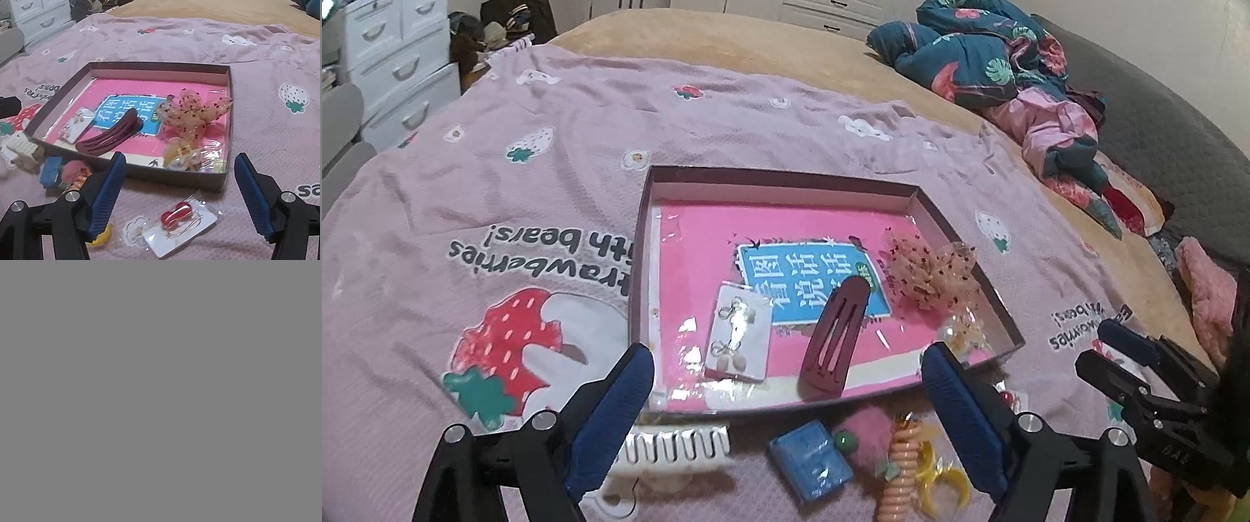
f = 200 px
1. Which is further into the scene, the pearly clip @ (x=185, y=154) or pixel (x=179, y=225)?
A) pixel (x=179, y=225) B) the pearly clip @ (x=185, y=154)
B
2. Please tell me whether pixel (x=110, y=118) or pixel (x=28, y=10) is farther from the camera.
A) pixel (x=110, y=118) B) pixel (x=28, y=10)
B
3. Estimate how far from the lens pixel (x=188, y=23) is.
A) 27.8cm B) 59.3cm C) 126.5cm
B
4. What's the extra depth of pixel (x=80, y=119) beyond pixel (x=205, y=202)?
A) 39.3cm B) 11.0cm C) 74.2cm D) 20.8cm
B
